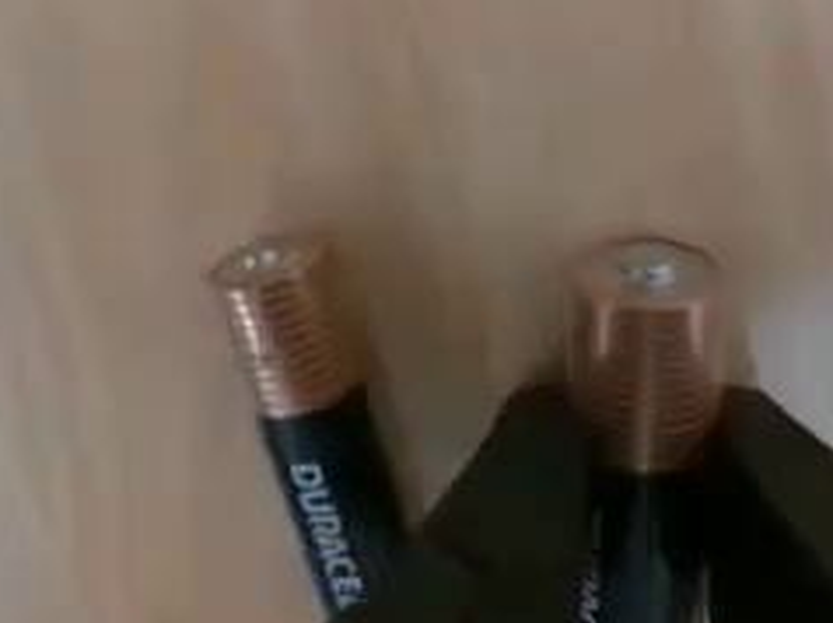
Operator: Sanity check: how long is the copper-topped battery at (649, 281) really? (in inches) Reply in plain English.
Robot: Best guess, 0.8 in.
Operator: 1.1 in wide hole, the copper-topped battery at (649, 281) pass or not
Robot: Yes
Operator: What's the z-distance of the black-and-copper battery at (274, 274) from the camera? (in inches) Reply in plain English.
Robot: 3.5 in from the camera.
